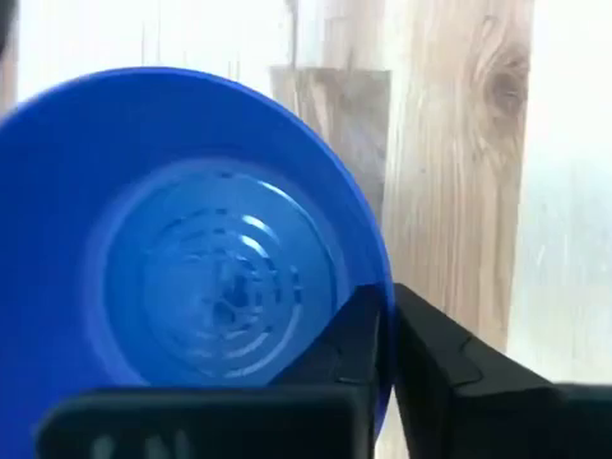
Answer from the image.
farther from lens, pixel <250, 259> or pixel <290, 137> = Pixel <250, 259>.
distance pixel <298, 279> to pixel <397, 379> = 5.6 centimeters.
distance pixel <290, 137> to pixel <548, 296> = 9.4 centimeters.
camera range to pixel <548, 296> = 12.4 centimeters.
